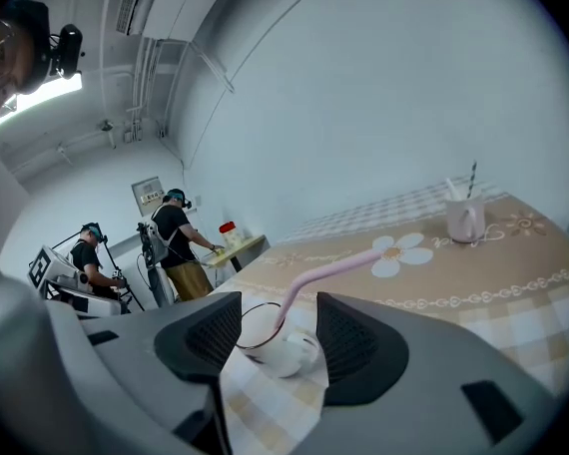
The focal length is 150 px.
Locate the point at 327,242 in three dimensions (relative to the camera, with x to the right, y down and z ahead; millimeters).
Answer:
(164, 59, 559)

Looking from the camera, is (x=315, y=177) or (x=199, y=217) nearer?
(x=315, y=177)

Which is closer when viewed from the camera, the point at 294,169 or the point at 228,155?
the point at 294,169

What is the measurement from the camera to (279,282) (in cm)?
44.9

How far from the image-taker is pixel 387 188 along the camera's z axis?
0.712m

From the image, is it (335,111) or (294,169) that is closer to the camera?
(335,111)

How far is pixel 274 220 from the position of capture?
1.379m

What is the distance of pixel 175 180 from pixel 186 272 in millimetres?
1864

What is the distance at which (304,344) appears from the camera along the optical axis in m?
0.150

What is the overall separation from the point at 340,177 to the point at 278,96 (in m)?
0.704

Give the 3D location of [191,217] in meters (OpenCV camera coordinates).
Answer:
(-1.606, -0.173, 2.326)

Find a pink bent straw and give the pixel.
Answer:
(326, 268)

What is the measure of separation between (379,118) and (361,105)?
0.378ft

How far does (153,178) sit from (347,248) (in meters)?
2.904

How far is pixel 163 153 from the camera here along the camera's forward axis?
2031 millimetres

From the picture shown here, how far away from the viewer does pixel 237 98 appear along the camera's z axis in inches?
39.71

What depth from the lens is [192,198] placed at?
2.367 m

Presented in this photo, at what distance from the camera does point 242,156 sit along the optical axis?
4.162 feet

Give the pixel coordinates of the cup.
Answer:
(269, 338)
